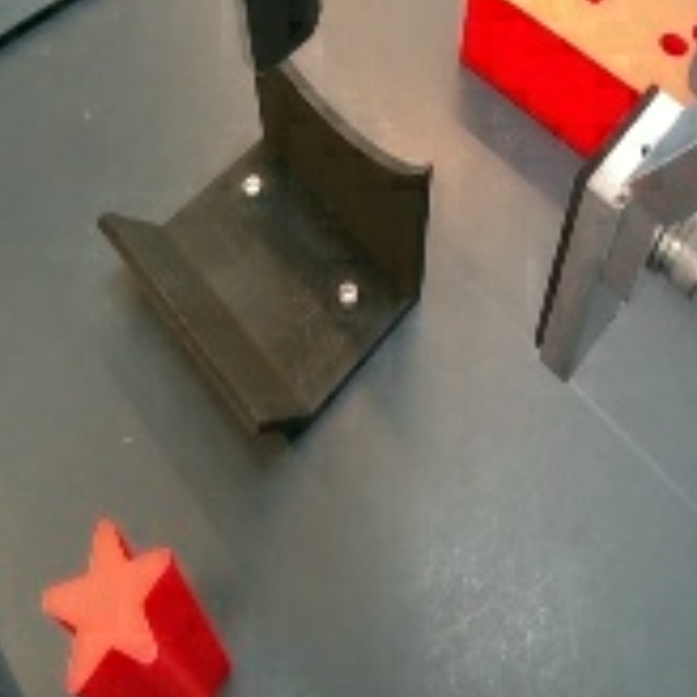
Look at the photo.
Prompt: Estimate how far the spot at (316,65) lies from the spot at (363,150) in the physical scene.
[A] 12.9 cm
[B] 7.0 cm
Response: A

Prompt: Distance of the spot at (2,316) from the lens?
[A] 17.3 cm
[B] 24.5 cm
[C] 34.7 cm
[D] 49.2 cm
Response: C

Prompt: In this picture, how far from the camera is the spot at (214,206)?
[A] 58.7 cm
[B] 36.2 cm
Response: B

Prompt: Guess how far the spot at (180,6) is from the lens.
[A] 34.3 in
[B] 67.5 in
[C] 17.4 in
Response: C

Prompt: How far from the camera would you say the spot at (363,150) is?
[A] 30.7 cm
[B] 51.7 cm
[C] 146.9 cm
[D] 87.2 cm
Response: A

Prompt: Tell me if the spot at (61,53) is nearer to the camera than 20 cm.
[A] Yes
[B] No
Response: B

